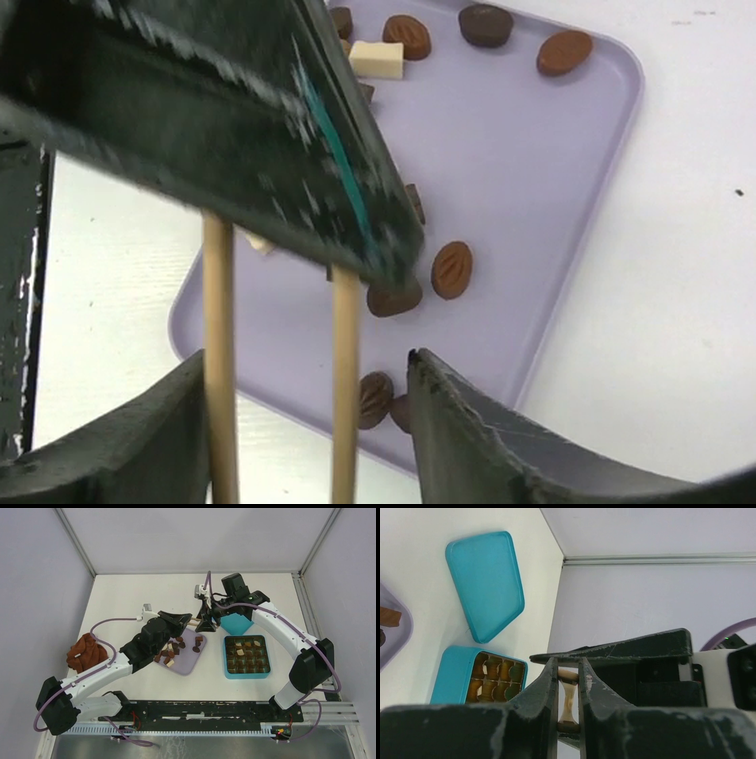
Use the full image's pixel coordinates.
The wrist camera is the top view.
Could you tell me how far to the left or right the tray near (586, 170) is from the fingers? Report lengths in centimetres. Right: 17.2 cm
What forward distance along the gripper's axis separates the fingertips from the tray near (586, 170)? Report lengths in centimetres. Roughly 21.2 cm
